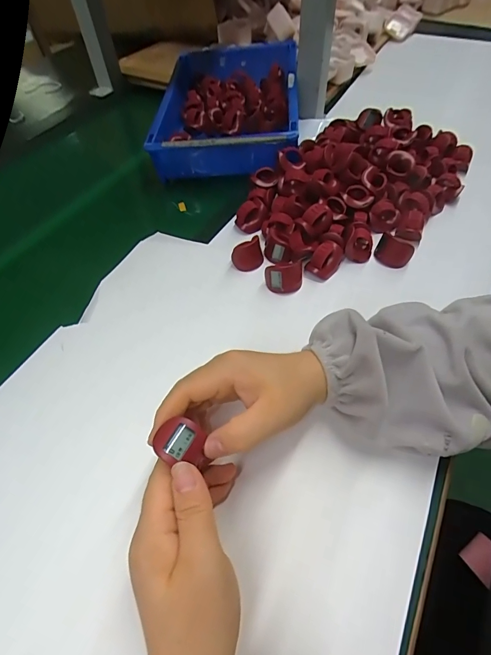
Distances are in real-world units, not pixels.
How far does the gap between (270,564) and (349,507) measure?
0.069 meters

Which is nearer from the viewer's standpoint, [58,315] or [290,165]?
[290,165]

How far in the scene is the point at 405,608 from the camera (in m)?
0.236

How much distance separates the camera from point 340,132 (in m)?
0.502

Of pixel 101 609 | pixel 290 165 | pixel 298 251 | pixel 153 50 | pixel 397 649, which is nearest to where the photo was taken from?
pixel 397 649

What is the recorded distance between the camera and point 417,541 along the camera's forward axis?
253 mm

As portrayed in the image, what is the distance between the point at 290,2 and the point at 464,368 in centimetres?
101.6

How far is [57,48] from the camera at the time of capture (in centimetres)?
118.1

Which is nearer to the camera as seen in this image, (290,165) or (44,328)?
(290,165)

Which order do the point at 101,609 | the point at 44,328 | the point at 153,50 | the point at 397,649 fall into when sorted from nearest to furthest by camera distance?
the point at 397,649 → the point at 101,609 → the point at 153,50 → the point at 44,328

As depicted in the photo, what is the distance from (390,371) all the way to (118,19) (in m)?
1.106

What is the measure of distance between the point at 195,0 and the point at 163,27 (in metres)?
0.111

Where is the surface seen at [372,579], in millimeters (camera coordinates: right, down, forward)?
(86, 170, 246)

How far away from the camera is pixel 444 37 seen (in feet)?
2.846

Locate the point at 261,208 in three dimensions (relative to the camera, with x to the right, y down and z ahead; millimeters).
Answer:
(19, -143, 440)

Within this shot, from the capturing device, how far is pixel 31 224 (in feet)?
4.251

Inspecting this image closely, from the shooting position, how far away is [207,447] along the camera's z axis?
23.8cm

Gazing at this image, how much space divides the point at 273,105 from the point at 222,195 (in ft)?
0.543

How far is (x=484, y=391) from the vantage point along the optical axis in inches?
10.65

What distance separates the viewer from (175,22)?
856 millimetres

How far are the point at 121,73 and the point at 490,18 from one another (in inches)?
40.51

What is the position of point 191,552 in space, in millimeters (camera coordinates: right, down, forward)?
(-28, 117, 190)
